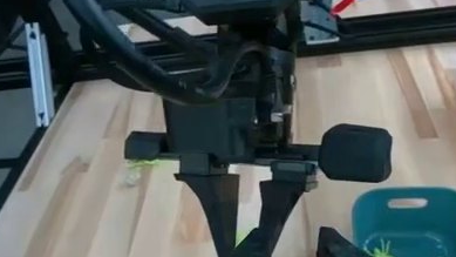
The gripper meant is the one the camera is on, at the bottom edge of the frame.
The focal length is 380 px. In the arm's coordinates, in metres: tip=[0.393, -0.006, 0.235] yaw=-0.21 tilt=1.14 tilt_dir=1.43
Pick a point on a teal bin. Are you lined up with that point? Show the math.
Teal bin: pixel (419, 252)
Going straight down, the gripper lands: below the image
Gap right in the image ≈ 0.101 m
Gap up in the image ≈ 0.138 m
Image right, in the arm's axes = (cos(yaw), sin(yaw)) = (cos(-0.21), sin(-0.21)) = (0.978, -0.208)
Image up, in the arm's axes = (-sin(yaw), cos(yaw)) = (0.208, 0.978)
Move = gap right * image right + gap up * image up = 0.101 * (0.978, -0.208) + 0.138 * (0.208, 0.978) = (0.127, 0.114) m
New position = tip + move = (0.393, -0.006) + (0.127, 0.114) = (0.520, 0.108) m
Distance to move = sqrt(0.127^2 + 0.114^2) = 0.171 m
Lined up (within 0.02 m)? 0.171 >= 0.02, so no
